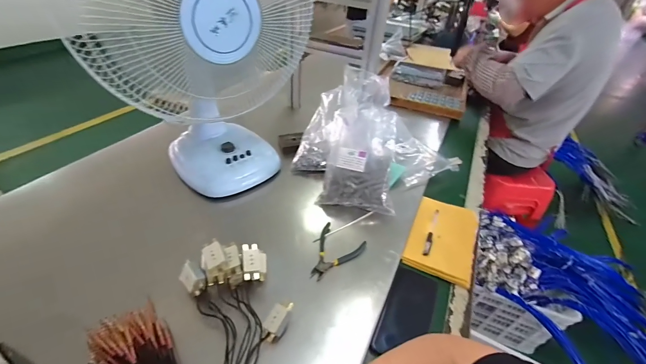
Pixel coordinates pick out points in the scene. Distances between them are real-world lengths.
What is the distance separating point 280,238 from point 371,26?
63.4cm

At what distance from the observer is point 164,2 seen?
507 millimetres

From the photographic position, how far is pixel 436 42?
2079 mm

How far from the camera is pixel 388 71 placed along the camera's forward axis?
4.711 ft

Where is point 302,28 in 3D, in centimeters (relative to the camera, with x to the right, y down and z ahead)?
(-4.3, -32.9, 59.8)

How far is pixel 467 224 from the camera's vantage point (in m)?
0.63

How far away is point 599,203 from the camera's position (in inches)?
79.86

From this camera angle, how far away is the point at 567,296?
1.06 m

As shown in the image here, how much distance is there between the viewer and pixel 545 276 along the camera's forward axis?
107.3 cm

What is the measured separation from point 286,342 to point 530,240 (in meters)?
1.08

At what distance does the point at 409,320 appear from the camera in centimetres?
46.1

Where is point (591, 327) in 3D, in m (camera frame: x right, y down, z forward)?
(1.091, 0.590, 1.137)

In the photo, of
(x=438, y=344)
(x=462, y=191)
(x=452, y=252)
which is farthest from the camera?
(x=462, y=191)

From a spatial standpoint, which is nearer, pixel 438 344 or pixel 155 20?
pixel 438 344

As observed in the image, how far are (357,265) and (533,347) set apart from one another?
3.960 feet

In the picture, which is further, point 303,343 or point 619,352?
point 619,352

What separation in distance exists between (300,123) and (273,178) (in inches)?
17.07

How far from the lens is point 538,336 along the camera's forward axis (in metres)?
1.15

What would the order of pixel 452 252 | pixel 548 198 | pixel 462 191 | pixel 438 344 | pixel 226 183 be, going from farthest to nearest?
pixel 548 198 > pixel 462 191 > pixel 226 183 > pixel 452 252 > pixel 438 344

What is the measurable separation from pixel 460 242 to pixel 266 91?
1.794 feet

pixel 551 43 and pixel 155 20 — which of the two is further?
pixel 551 43

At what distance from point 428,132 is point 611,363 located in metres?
1.20

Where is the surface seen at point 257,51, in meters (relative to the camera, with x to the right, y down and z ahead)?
(-0.141, -0.283, 0.606)
